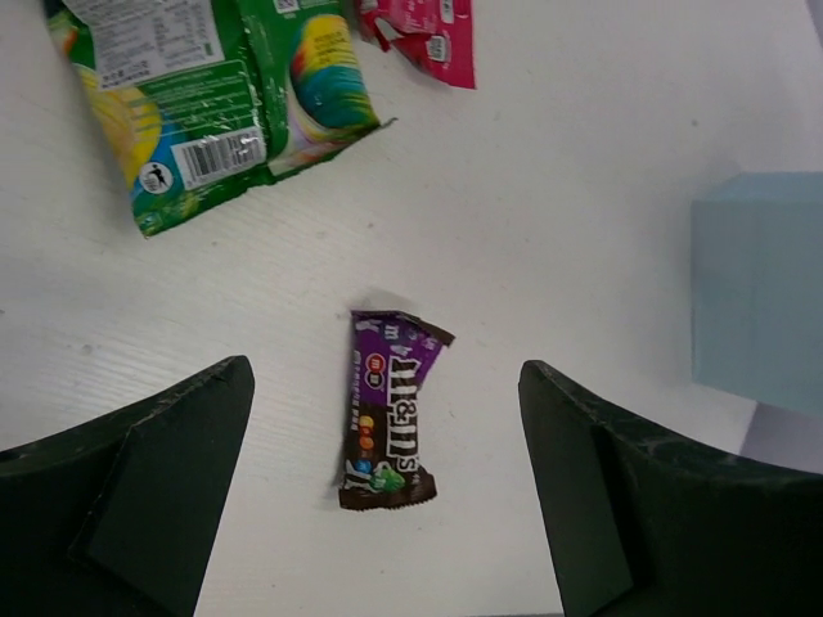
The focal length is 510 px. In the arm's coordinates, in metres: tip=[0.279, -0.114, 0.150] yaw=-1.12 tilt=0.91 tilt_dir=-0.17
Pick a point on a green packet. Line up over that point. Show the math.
Green packet: pixel (219, 97)
Going straight down, the gripper lands at: (233, 306)
Error right in the picture ≈ -0.015 m
Error up in the picture ≈ 0.091 m
Picture right, in the arm's axes = (cos(yaw), sin(yaw)) = (cos(-1.12), sin(-1.12)) = (0.436, -0.900)
Picture up, in the arm's axes = (-sin(yaw), cos(yaw)) = (0.900, 0.436)
Move = error right × picture right + error up × picture up = -0.015 × (0.436, -0.900) + 0.091 × (0.900, 0.436) = (0.075, 0.053) m
New position = tip + move = (0.279, -0.114) + (0.075, 0.053) = (0.354, -0.061) m
Length of the move = √(0.075² + 0.053²) = 0.092 m
Lined up to begin with (within 0.02 m)? 0.092 ≥ 0.02, so no
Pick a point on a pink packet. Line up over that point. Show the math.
Pink packet: pixel (435, 37)
Going straight down, the gripper lands at: (233, 306)
Error right in the picture ≈ 0.115 m
Error up in the picture ≈ 0.144 m
Picture right, in the arm's axes = (cos(yaw), sin(yaw)) = (cos(-1.12), sin(-1.12)) = (0.436, -0.900)
Picture up, in the arm's axes = (-sin(yaw), cos(yaw)) = (0.900, 0.436)
Move = error right × picture right + error up × picture up = 0.115 × (0.436, -0.900) + 0.144 × (0.900, 0.436) = (0.180, -0.041) m
New position = tip + move = (0.279, -0.114) + (0.180, -0.041) = (0.459, -0.155) m
Length of the move = √(0.180² + (-0.041)²) = 0.185 m
Lined up to begin with (within 0.02 m)? 0.185 ≥ 0.02, so no
